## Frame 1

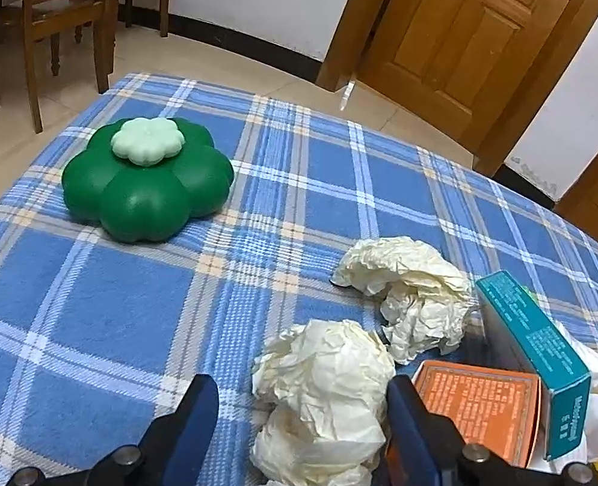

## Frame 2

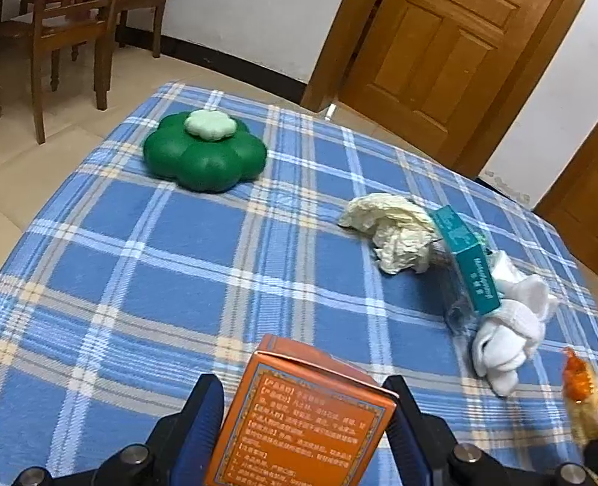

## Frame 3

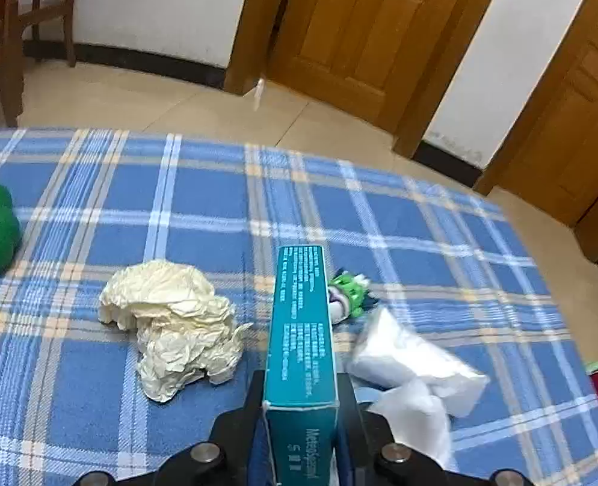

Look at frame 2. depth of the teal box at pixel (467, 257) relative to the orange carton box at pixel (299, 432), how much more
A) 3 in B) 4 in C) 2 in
B)
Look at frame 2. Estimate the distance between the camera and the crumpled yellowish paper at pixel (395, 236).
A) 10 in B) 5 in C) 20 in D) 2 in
A)
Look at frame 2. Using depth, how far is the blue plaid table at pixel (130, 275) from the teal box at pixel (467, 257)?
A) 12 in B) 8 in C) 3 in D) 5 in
B)
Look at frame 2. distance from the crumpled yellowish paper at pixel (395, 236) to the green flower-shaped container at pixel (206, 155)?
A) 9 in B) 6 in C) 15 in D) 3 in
B)
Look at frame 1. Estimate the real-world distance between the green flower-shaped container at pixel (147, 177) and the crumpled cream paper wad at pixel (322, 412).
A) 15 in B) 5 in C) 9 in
B)
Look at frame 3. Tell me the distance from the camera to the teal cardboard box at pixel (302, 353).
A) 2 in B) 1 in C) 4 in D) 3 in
C)
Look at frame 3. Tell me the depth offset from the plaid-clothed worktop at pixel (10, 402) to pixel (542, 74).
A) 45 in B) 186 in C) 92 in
A)
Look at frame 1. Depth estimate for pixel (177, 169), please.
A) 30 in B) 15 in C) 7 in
C)
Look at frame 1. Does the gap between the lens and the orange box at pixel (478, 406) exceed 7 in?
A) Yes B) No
B)
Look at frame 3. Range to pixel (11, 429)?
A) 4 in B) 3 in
A)
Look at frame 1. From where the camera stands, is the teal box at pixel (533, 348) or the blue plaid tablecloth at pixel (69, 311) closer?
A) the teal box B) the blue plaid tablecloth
A)
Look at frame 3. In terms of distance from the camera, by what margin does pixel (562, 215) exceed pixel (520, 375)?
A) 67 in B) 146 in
A)
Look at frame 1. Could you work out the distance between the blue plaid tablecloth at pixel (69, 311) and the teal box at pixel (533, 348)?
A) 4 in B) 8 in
B)
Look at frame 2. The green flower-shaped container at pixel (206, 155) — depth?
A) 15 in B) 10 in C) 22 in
B)
